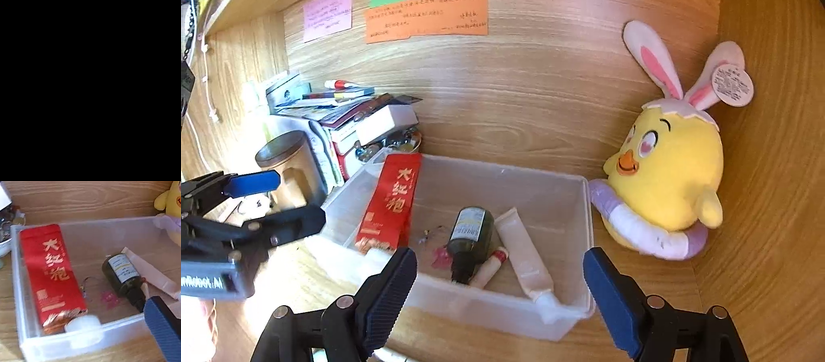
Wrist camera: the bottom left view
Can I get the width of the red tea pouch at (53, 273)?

56 mm

